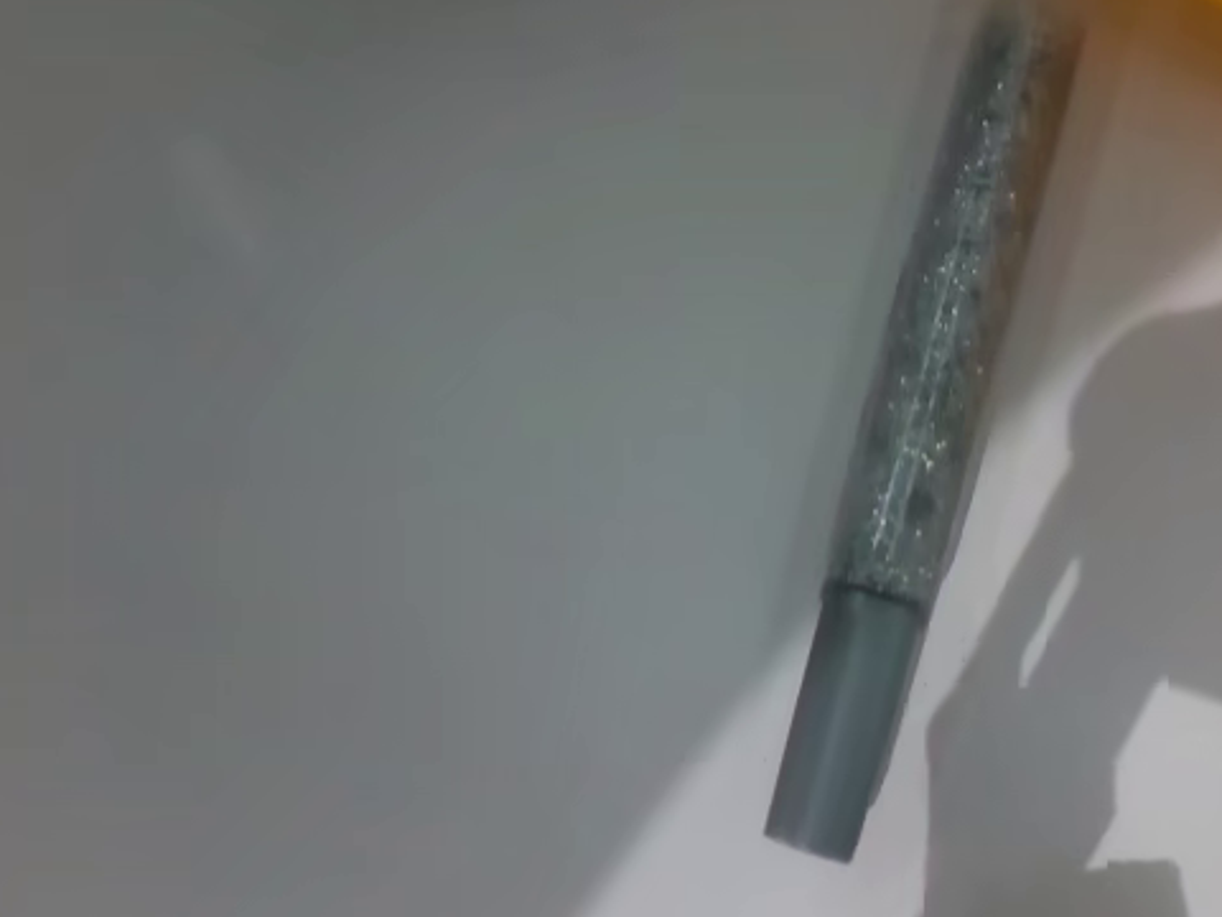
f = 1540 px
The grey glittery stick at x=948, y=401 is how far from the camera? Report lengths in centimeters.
~19.7 centimeters.
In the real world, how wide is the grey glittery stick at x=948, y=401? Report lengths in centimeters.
~1.5 centimeters.
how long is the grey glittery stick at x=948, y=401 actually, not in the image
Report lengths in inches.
~4.5 inches.
